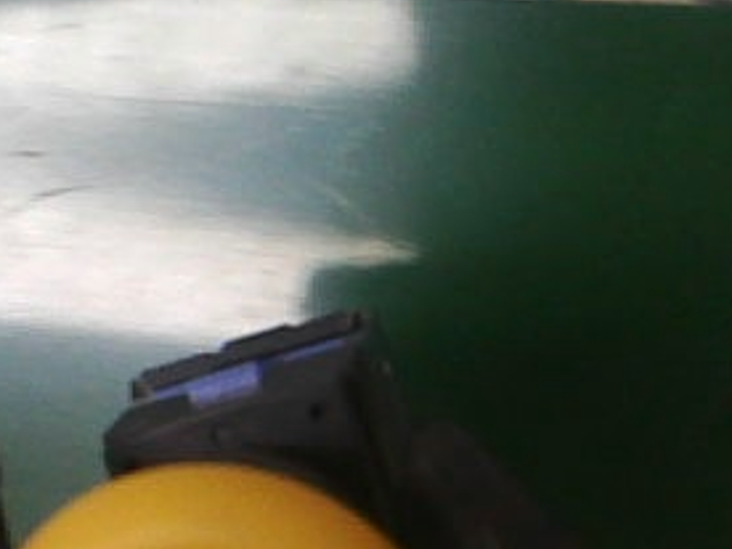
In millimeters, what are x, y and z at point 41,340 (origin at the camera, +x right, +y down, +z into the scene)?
(-62, 13, 246)

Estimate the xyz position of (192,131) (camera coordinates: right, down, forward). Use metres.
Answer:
(-0.033, -0.027, 0.246)

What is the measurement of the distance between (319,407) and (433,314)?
0.437 ft

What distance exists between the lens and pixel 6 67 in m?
0.247

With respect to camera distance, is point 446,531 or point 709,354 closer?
point 446,531

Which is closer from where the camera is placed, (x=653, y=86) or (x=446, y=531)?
(x=446, y=531)

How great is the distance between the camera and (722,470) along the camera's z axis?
9.55 inches

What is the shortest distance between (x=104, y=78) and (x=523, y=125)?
79mm

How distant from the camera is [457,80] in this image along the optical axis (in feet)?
0.803

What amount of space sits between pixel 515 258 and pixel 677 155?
0.034 meters

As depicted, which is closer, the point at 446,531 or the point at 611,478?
the point at 446,531

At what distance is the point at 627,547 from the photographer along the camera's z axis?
0.243 meters

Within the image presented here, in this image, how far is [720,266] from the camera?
0.243m

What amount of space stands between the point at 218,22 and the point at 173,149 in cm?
2.6

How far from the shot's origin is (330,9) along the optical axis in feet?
0.805

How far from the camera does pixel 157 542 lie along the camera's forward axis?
0.089 meters

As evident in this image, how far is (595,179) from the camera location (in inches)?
9.59

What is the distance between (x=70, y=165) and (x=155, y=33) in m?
0.030

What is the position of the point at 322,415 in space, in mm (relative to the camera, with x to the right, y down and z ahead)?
(-4, 12, 112)

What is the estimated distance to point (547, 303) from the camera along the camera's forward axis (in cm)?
24.3

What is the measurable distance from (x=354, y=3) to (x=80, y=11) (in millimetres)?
53
